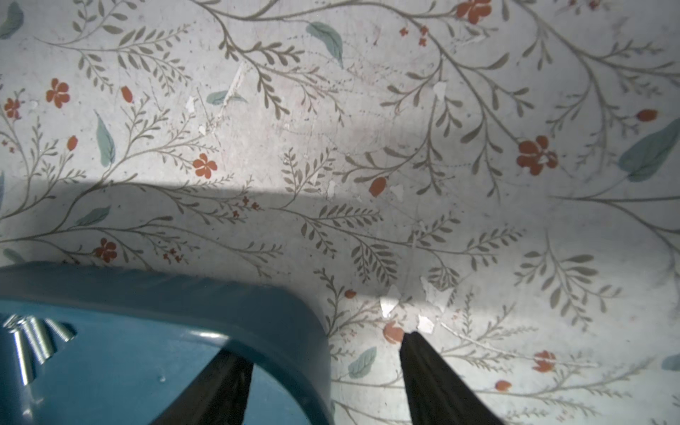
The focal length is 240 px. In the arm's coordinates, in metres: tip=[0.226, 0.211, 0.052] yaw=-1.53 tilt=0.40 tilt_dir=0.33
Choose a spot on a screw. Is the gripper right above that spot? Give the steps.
Screw: at (60, 329)
Spot straight below the gripper: (342, 294)
Gap right in the picture ≈ -0.185 m
Gap up in the picture ≈ -0.030 m
Picture right, in the arm's axes = (cos(yaw), sin(yaw)) = (cos(-1.53), sin(-1.53)) = (0.041, -0.999)
Picture up, in the arm's axes = (-sin(yaw), cos(yaw)) = (0.999, 0.041)
Move = gap right × picture right + gap up × picture up = -0.185 × (0.041, -0.999) + (-0.030) × (0.999, 0.041) = (-0.038, 0.184) m
Target = tip + move = (0.226, 0.211) + (-0.038, 0.184) = (0.188, 0.395) m
Distance to move = √((-0.038)² + 0.184²) = 0.188 m
Lined up (within 0.02 m)? 0.188 ≥ 0.02, so no
